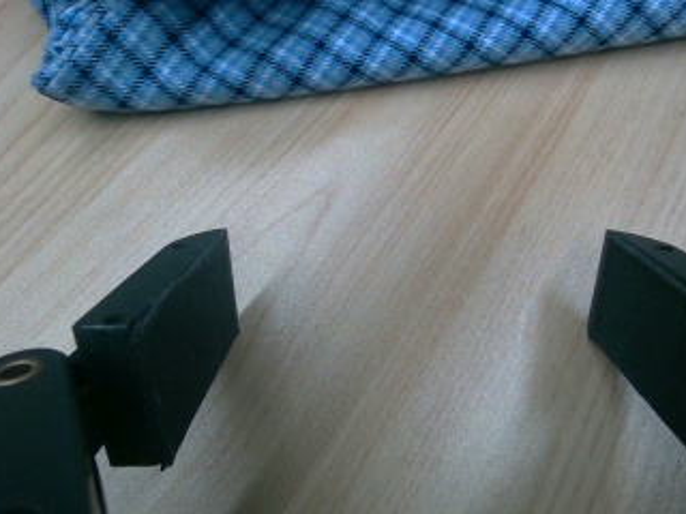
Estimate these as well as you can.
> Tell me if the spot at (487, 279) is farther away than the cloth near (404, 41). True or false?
false
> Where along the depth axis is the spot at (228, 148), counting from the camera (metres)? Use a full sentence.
In camera coordinates, the spot at (228, 148) has a depth of 0.151 m.
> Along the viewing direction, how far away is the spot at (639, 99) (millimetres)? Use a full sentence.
Measured from the camera, the spot at (639, 99) is 148 mm away.
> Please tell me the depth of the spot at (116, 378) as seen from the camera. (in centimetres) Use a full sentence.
In this image, the depth of the spot at (116, 378) is roughly 6.5 cm.
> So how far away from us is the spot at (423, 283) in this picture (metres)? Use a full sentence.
The estimated depth of the spot at (423, 283) from the camera is 0.124 m.
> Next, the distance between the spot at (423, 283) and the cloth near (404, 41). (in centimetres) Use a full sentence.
Going straight from the spot at (423, 283) to the cloth near (404, 41) covers 8.2 cm.
